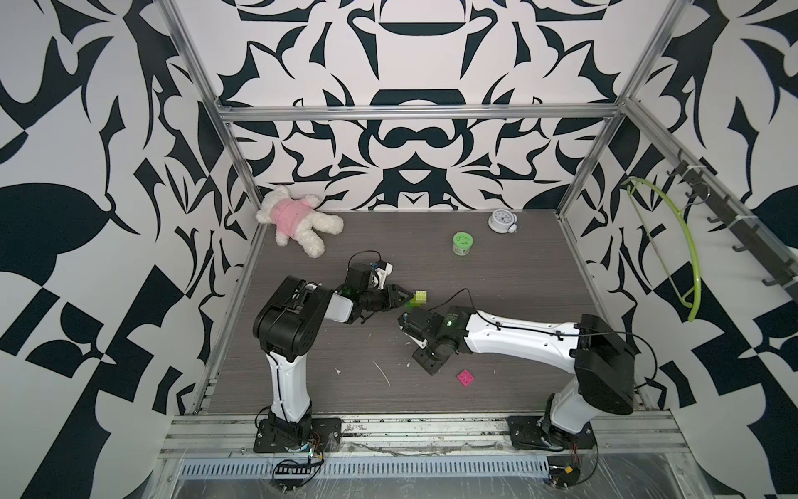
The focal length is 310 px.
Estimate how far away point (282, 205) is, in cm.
111.3
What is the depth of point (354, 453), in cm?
73.4
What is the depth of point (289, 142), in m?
1.039
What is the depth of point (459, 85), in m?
0.904
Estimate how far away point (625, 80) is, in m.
0.899
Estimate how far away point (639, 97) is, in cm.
89.3
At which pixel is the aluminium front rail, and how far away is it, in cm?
(186, 436), 76.5 cm
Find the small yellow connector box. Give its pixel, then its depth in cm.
(562, 470), 71.6 cm
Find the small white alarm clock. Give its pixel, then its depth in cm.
(503, 221), 115.6 cm
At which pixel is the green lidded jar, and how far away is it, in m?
(462, 241), 1.080 m
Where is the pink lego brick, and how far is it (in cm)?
(465, 378), 82.1 cm
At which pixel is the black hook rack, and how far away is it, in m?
(693, 176), 0.695 m
